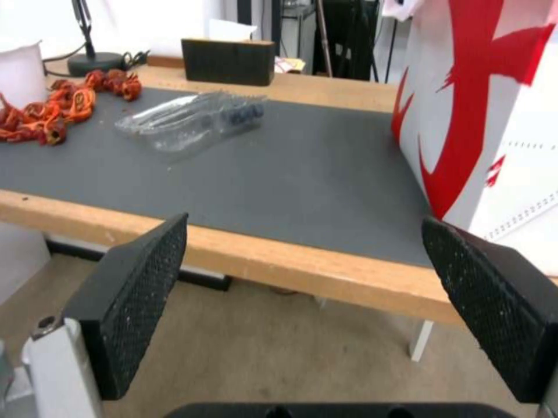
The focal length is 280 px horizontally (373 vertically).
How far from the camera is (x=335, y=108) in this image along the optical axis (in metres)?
0.631

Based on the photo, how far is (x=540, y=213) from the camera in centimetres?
25.5

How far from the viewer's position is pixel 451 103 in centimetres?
29.3

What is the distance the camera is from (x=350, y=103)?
2.193 feet

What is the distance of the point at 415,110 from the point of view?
377mm

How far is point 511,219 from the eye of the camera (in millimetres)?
259

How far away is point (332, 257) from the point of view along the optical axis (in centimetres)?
29.2

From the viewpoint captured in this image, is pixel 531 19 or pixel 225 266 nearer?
pixel 531 19

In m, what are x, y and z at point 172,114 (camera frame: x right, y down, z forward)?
(-0.194, -0.133, 0.508)

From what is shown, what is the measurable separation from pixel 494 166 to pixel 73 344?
29.4 cm

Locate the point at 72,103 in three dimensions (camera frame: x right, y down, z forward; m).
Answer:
(-0.416, -0.166, 0.561)

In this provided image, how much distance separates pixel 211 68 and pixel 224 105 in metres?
0.233

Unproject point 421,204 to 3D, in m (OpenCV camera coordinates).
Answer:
(0.183, -0.008, 0.364)

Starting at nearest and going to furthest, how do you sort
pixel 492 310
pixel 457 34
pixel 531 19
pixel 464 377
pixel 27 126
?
pixel 492 310, pixel 531 19, pixel 457 34, pixel 27 126, pixel 464 377

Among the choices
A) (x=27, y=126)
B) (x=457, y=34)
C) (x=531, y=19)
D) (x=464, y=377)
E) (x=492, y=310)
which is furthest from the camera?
(x=464, y=377)

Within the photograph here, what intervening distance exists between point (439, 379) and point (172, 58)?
1254 mm

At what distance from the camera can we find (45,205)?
33.0 cm

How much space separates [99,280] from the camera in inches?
3.04

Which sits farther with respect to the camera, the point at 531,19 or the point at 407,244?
the point at 407,244

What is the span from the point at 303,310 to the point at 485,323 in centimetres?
118.7

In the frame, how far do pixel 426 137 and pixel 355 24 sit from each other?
168.5 cm

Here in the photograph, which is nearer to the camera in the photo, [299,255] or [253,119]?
[299,255]

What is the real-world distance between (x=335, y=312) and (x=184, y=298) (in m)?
0.672
